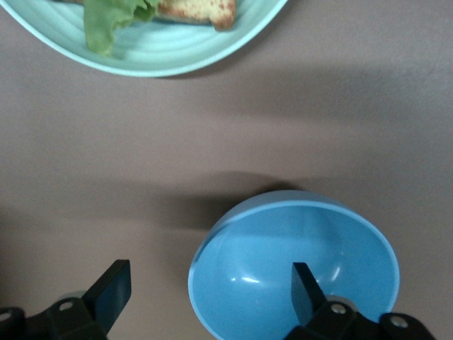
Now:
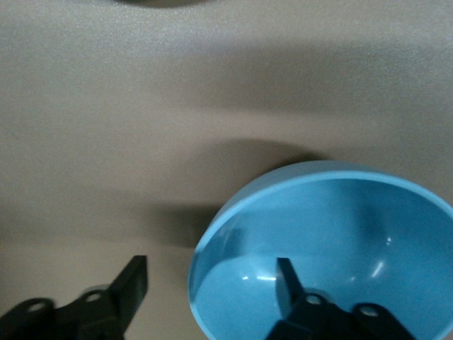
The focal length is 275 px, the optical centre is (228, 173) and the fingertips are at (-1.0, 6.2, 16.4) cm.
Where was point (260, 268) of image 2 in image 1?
[247, 272]
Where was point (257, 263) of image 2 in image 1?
[244, 268]
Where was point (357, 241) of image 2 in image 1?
[321, 252]
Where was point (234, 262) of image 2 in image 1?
[225, 266]
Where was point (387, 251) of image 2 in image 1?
[342, 259]
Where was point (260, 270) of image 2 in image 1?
[247, 273]
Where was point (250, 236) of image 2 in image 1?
[238, 246]
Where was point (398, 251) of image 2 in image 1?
[349, 260]
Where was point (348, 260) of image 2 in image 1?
[314, 267]
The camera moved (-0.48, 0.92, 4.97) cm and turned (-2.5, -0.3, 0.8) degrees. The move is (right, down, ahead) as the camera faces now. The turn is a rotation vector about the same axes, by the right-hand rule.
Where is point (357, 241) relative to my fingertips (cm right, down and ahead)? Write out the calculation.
Same point in image 1: (321, 252)
Lens distortion: small
With the camera's turn undone = (321, 252) rotated by (2.5, 0.3, -0.8) degrees = (323, 238)
Shift in x = 323 - 357 = -34 px
Pixels from centre = 323 - 228 = 95 px
Depth = (focal length * move right - pixels from centre * move ahead) / shift = (275 * (-0.48) - 95 * 4.97) / (-34) = (-132 - 472.15) / (-34) = -604.15 / (-34) = 17.8 cm
Right of the camera = (x - centre x) * depth / focal length = (357 - 228) * 17.8 / 275 = 8.3 cm
Down from the camera = (y - centre y) * depth / focal length = (241 - 173) * 17.8 / 275 = 4.4 cm
From the fingertips = (right, down, depth) - fingertips = (8.3, 4.4, 17.8) - (-1.0, 6.2, 16.4) = (9.3, -1.8, 1.4) cm
Would closing now pinch that exact spot? no
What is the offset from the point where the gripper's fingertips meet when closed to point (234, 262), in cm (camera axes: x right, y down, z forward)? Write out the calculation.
Same point in image 1: (225, 266)
Lens distortion: small
With the camera's turn undone = (225, 266) rotated by (2.5, 0.3, -0.8) degrees = (228, 253)
Shift in y = 253 - 262 = -9 px, too small to triangulate
Depth ≈ 17.6 cm
Right of the camera = (x - centre x) * depth / focal length = (234 - 228) * 17.6 / 275 = 0.4 cm
Down from the camera = (y - centre y) * depth / focal length = (262 - 173) * 17.6 / 275 = 5.7 cm
From the fingertips = (right, down, depth) - fingertips = (0.4, 5.7, 17.6) - (-1.0, 6.2, 16.4) = (1.4, -0.5, 1.2) cm
Would closing now pinch that exact spot? maybe
